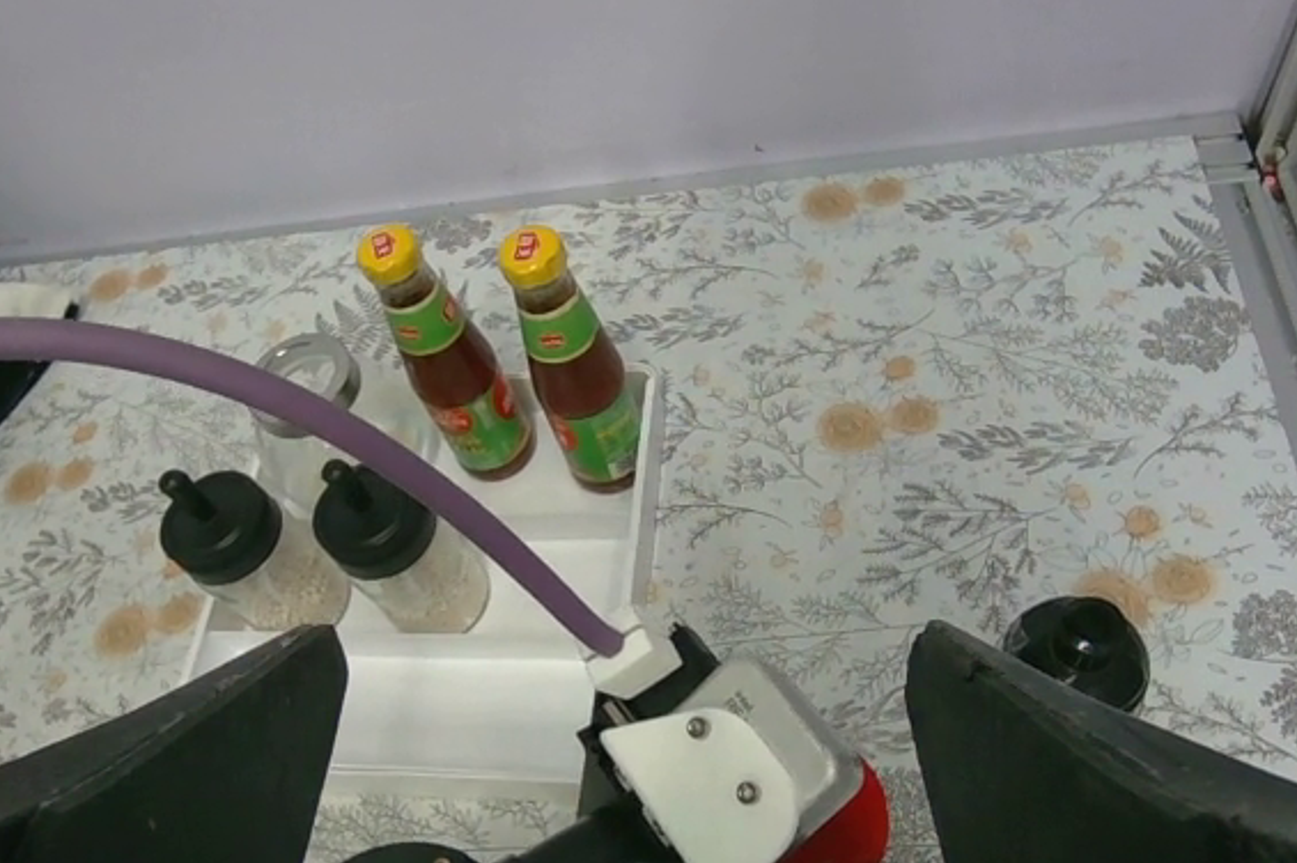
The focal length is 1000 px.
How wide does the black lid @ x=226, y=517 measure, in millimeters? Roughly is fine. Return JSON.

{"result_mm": 66}

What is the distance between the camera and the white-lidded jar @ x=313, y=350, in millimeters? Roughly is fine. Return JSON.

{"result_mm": 605}

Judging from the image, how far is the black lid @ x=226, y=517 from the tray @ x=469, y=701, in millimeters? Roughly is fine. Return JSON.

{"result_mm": 171}

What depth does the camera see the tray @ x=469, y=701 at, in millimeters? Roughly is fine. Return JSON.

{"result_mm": 579}

